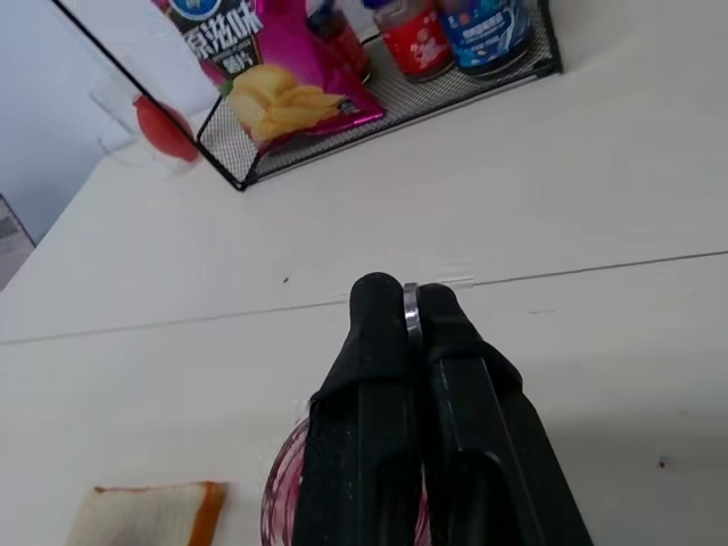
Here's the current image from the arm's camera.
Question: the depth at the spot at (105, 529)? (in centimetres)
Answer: 25.7

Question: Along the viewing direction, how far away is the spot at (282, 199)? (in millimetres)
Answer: 396

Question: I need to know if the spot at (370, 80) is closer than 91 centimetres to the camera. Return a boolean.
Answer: True

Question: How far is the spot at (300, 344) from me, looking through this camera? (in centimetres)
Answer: 27.8

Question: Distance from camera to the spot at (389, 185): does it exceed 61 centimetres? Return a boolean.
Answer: False

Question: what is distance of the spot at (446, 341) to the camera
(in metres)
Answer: 0.073

